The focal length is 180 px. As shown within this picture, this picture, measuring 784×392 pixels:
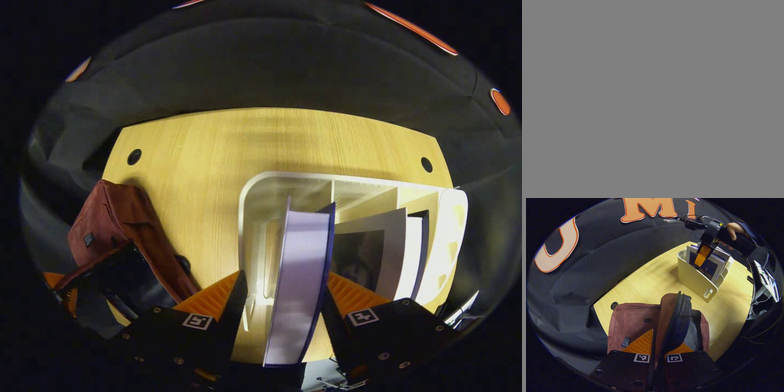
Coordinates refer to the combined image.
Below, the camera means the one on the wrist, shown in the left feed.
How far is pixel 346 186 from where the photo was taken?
15.9 cm

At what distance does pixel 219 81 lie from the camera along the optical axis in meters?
0.262

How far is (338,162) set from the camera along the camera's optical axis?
0.358 meters

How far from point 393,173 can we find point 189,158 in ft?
1.666

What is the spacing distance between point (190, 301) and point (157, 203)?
0.326 metres

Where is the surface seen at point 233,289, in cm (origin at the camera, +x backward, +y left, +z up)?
(-11.4, 2.2, -7.9)

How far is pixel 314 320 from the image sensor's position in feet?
0.309

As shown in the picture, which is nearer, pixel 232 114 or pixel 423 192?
pixel 423 192

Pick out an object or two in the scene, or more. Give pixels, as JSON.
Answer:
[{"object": "schoolbag", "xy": [115, 218]}, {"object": "bookshelf", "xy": [257, 191]}]

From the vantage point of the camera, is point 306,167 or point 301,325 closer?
point 301,325

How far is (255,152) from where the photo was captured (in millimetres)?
368

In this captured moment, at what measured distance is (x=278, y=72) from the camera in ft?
0.742

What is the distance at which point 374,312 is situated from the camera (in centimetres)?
5.7

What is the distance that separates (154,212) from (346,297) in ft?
1.298

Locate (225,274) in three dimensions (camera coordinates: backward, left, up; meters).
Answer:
(-0.304, 0.074, -0.175)

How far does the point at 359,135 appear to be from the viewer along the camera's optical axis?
14.74 inches

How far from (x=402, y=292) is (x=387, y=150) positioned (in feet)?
1.417

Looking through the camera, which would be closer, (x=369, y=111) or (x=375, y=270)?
(x=375, y=270)
